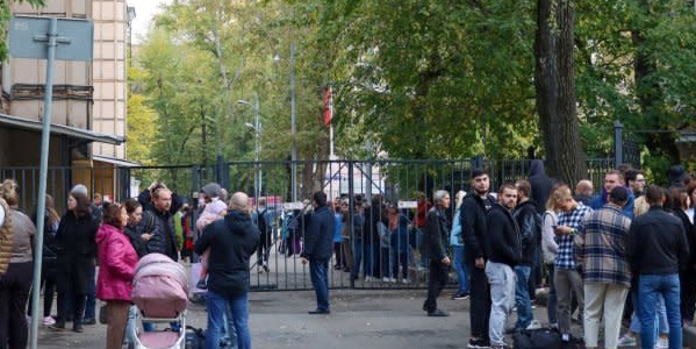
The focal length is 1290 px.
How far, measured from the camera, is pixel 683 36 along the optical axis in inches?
996

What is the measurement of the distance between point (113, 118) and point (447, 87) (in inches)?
1109

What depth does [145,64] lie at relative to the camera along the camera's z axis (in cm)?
7447

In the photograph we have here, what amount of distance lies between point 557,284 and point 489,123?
43.7ft

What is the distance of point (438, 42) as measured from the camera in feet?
78.2

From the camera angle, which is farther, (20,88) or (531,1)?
(20,88)

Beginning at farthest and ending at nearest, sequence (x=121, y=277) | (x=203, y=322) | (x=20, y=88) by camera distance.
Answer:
(x=20, y=88)
(x=203, y=322)
(x=121, y=277)

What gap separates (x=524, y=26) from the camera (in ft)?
78.0

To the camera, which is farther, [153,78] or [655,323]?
[153,78]

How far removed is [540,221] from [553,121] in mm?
4276

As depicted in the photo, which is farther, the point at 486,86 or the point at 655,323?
the point at 486,86

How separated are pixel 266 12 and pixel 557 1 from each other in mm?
24229

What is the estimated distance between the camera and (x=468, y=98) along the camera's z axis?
85.0 ft

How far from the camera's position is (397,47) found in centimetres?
2459

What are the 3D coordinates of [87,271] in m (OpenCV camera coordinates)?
(-3.24, 1.21, 16.03)

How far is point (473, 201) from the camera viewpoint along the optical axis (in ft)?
46.8

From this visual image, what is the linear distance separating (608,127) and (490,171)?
3.70 metres

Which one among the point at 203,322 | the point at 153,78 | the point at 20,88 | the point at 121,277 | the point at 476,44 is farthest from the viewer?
the point at 153,78

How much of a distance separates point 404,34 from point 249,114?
174ft

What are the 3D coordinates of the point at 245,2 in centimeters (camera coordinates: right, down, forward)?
(-328, -549, 4124)

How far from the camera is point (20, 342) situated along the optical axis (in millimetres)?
12784

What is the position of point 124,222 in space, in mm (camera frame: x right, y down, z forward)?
(-2353, 509, 13573)

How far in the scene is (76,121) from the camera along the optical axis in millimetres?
35153
